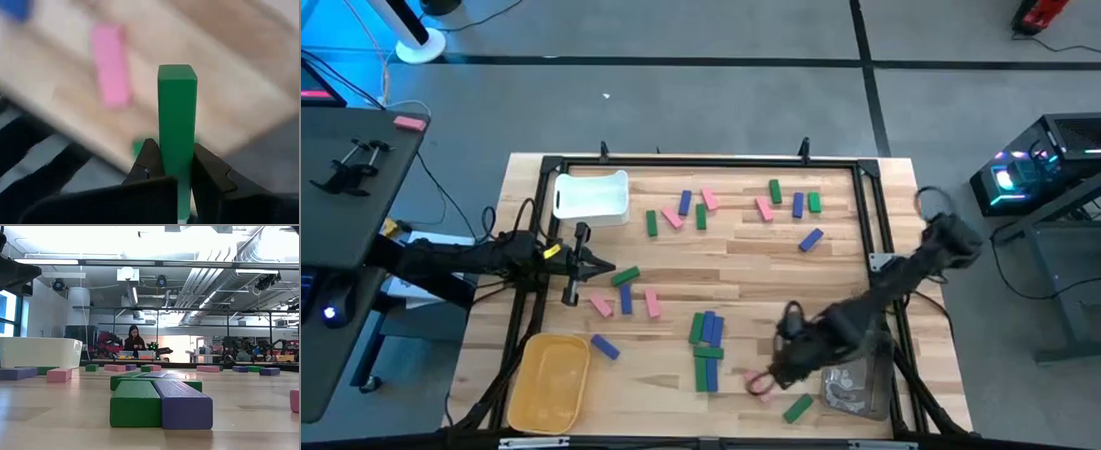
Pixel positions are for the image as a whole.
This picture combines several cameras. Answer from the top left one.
Question: closer to camera: the pink block @ (110, 64) or the green block @ (178, 115)?
Answer: The green block.

Question: What's the physical length of the pink block @ (110, 64)?
Answer: 85 mm.

Question: Give me the width of the pink block @ (110, 64), please.
Answer: 30 mm.

